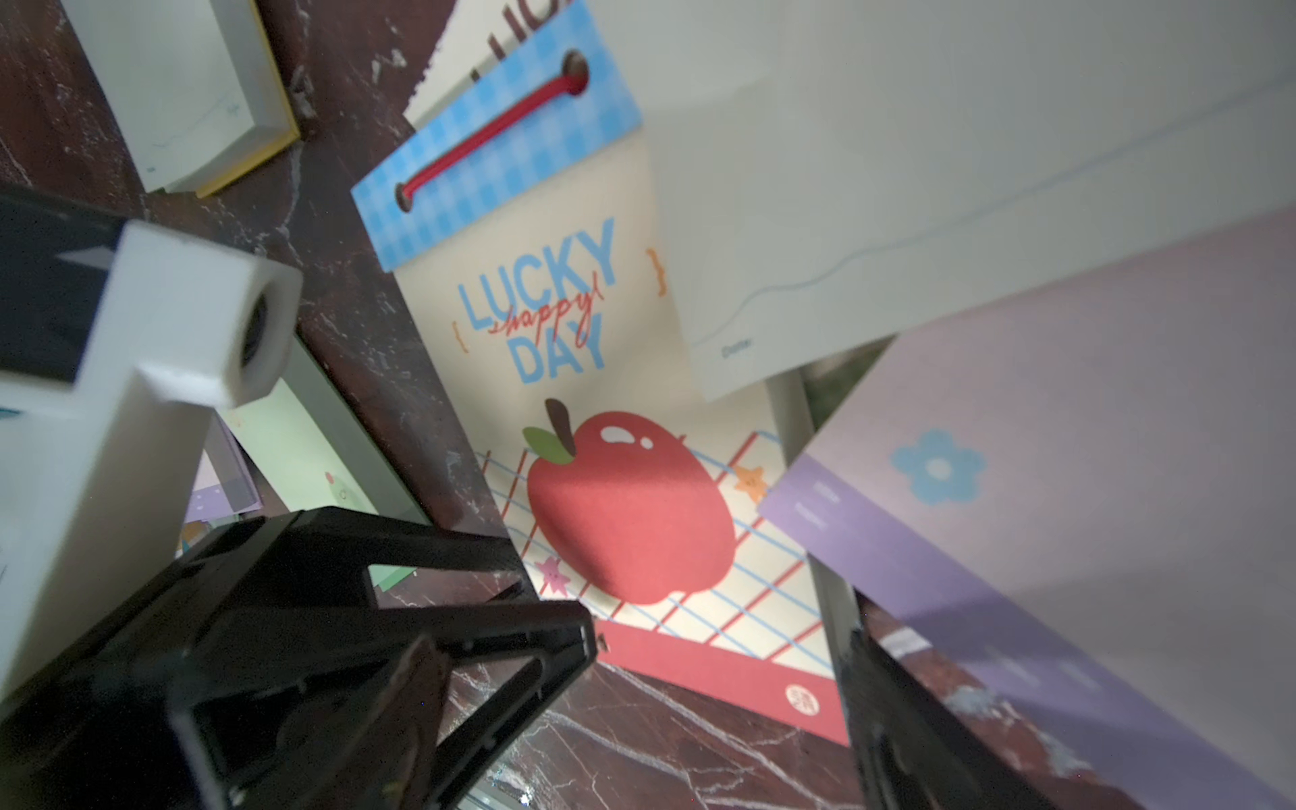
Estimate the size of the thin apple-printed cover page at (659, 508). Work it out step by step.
Actual size ≈ 12.7 cm
Edge pixels: (511, 200), (757, 711)
Size in pixels = sqrt((757 - 511)^2 + (711 - 200)^2) = 567 px
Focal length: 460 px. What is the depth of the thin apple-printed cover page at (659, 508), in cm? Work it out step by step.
Depth = focal length * actual size / size in pixels = 460 * 12.7 / 567 = 10.3 cm
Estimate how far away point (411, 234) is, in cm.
10.8
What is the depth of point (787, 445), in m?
0.084
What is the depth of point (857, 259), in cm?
6.7
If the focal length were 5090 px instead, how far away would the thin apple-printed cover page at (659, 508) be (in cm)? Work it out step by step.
Depth = focal length * actual size / size in pixels = 5090 * 12.7 / 567 = 114.0 cm
